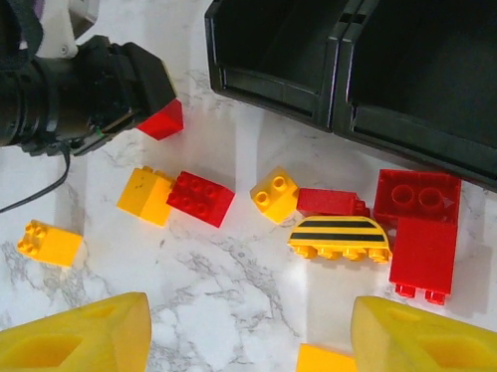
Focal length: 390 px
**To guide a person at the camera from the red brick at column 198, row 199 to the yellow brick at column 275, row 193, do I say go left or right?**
right

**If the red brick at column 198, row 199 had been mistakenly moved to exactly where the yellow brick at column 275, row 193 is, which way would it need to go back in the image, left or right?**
left

